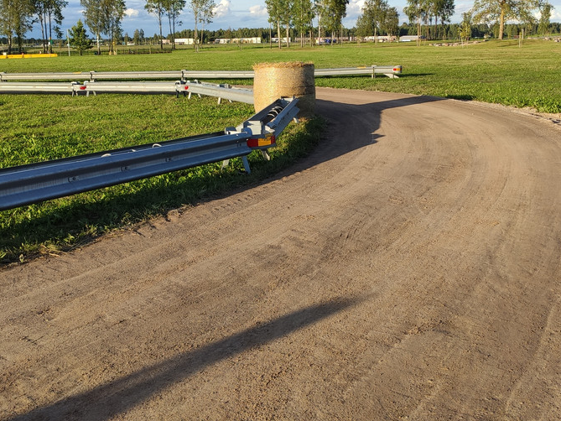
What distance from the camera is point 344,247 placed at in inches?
201

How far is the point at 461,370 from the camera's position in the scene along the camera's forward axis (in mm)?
3246

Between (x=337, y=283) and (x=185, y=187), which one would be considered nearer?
(x=337, y=283)

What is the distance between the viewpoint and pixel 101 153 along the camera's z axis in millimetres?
6664

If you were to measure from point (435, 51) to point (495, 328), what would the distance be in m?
61.8

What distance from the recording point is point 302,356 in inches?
134

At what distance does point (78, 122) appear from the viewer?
1240cm

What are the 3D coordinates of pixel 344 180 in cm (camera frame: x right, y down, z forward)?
(87, -41, 742)

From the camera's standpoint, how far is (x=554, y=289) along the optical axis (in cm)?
423

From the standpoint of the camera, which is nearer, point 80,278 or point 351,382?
point 351,382

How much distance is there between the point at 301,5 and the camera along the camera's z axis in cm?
7545

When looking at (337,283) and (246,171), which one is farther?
(246,171)

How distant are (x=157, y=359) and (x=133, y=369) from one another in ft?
0.49

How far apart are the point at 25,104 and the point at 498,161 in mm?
13732

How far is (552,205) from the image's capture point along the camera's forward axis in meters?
6.28

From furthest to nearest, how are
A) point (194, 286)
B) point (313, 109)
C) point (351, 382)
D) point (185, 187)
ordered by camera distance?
1. point (313, 109)
2. point (185, 187)
3. point (194, 286)
4. point (351, 382)

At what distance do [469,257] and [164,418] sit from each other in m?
3.03

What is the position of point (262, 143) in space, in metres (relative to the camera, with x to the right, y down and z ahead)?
(-0.26, -1.01, 8.21)

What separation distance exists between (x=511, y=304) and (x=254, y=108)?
10.3 m

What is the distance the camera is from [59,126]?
12.0 meters

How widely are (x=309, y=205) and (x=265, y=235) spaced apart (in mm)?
1063

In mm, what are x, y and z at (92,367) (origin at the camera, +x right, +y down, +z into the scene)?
(-1099, 914, 3328)

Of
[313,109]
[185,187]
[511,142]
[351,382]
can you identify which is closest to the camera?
[351,382]
